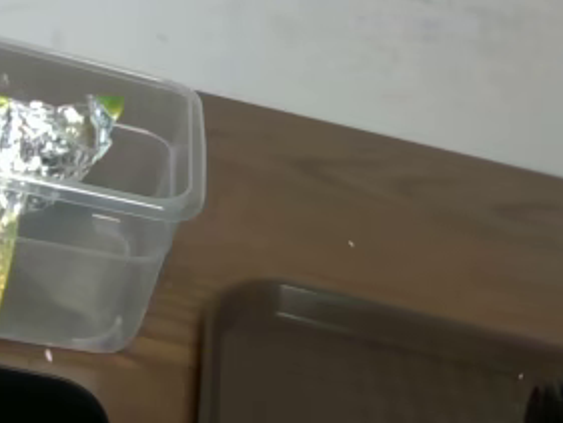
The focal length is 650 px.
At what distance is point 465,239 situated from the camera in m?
0.54

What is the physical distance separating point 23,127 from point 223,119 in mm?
270

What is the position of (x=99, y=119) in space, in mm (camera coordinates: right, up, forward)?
(-94, 47, 325)

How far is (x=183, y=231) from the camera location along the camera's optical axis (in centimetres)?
42.3

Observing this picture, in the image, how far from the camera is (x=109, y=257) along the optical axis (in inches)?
10.91

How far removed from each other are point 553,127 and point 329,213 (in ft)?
1.07

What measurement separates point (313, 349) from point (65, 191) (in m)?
0.18

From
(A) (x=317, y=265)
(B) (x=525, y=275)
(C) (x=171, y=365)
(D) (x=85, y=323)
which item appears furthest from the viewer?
(B) (x=525, y=275)

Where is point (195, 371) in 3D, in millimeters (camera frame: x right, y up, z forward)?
(-44, -80, 327)

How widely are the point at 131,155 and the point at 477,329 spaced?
24.1 centimetres

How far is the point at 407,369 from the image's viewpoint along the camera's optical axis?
381 mm

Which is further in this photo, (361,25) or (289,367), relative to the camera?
(361,25)

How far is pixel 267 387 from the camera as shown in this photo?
0.33 metres

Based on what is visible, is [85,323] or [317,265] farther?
[317,265]

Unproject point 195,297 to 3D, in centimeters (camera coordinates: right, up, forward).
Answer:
(-5.0, -4.9, 37.3)

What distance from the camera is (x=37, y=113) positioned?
1.107ft

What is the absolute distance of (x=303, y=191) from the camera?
522mm

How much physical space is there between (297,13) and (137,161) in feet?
0.95

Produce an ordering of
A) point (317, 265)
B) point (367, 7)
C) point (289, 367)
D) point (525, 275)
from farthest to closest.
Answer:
point (367, 7) > point (525, 275) > point (317, 265) > point (289, 367)

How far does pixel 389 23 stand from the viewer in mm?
612

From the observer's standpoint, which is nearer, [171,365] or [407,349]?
[171,365]

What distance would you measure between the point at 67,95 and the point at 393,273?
25.1cm

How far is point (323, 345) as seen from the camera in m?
0.38
